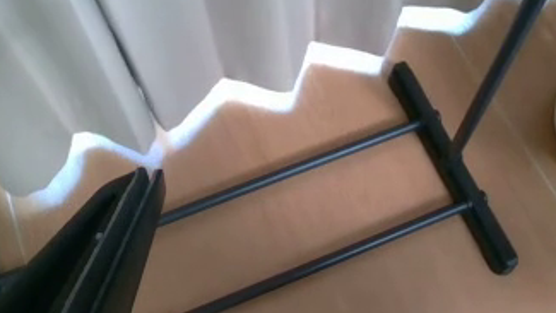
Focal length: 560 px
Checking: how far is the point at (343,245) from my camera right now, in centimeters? 88.3 cm.
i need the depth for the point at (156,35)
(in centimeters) 78.9 cm.
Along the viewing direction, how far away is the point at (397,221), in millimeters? 897 mm.
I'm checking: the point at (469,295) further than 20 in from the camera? Yes.
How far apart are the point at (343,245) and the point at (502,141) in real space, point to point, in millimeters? 343 mm.
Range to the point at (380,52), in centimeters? 101.2 cm.
